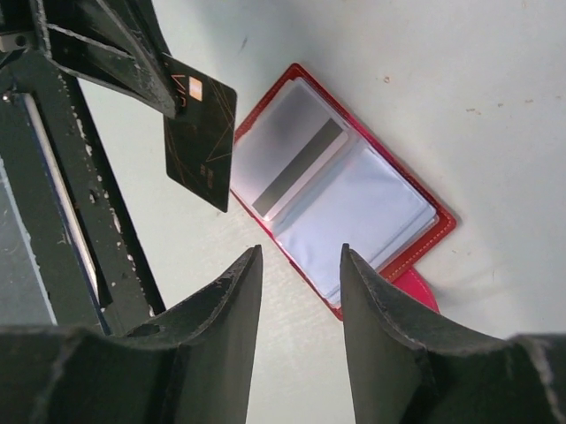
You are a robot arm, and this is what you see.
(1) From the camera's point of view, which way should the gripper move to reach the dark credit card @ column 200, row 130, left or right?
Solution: Left.
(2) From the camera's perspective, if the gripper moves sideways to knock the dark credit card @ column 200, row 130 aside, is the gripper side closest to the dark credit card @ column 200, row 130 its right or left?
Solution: Left.
